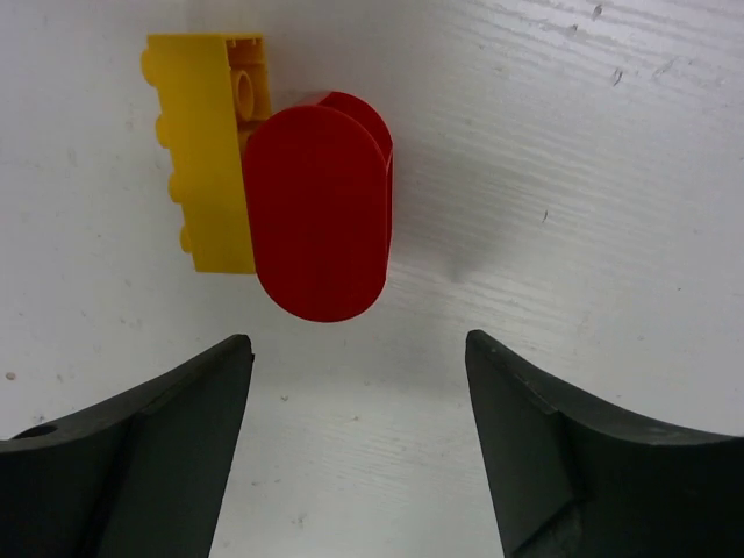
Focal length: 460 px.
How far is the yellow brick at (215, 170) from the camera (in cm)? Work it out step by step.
Actual size ≈ 6.1 cm
Endpoints: (200, 32), (226, 272)
Size in pixels = √((226 - 200)² + (272 - 32)²) = 241 px
Depth = focal length · actual size / size in pixels = 460 · 6.1 / 241 = 11.6 cm
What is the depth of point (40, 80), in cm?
14.4
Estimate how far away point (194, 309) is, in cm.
18.3
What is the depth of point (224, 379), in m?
0.123
